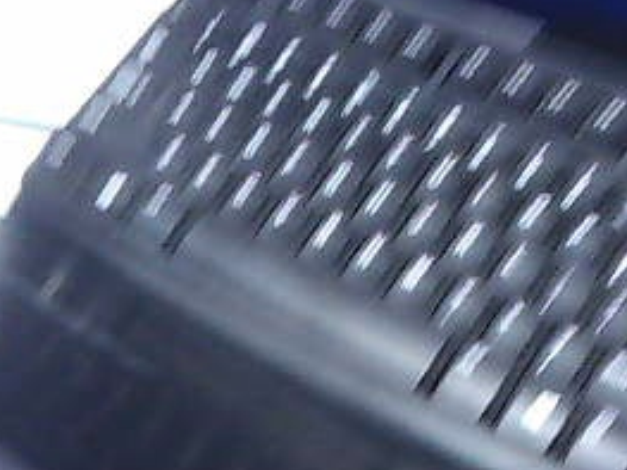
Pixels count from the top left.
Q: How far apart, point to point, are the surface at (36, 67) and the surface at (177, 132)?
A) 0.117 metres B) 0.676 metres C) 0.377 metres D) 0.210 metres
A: A
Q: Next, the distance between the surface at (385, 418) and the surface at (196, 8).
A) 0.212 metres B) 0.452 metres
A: A
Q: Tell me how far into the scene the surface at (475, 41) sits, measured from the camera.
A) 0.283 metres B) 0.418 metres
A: B
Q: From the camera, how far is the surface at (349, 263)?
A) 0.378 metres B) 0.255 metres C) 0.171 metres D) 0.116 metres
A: A
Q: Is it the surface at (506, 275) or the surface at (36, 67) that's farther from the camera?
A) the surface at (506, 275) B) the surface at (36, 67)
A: B
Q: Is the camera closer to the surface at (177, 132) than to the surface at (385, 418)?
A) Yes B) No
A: B
